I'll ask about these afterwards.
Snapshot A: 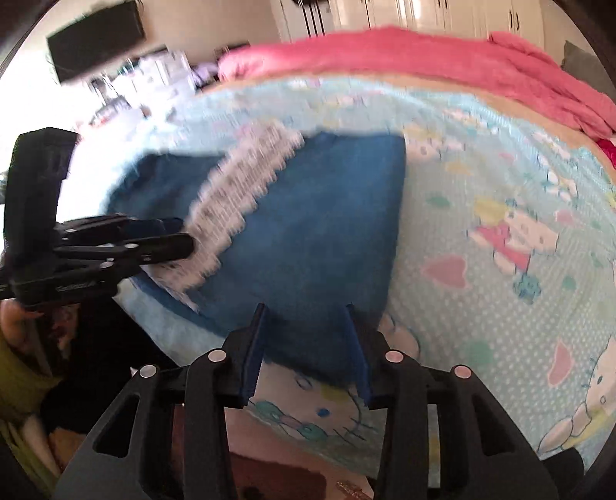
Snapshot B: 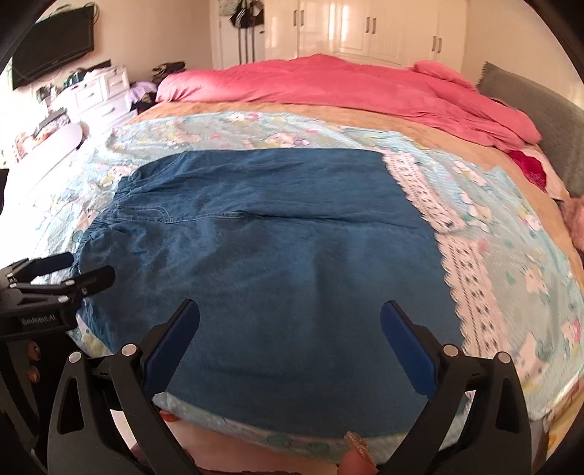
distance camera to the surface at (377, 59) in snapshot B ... 175.3 centimeters
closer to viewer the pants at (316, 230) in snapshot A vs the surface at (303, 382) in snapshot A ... the surface at (303, 382) in snapshot A
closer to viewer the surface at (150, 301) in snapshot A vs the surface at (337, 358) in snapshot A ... the surface at (337, 358) in snapshot A
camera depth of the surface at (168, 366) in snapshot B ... 6.9 centimeters
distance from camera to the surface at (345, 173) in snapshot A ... 19.7 centimeters
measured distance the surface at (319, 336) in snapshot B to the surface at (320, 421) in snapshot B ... 6.8 centimeters
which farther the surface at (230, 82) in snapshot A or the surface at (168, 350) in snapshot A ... the surface at (230, 82) in snapshot A
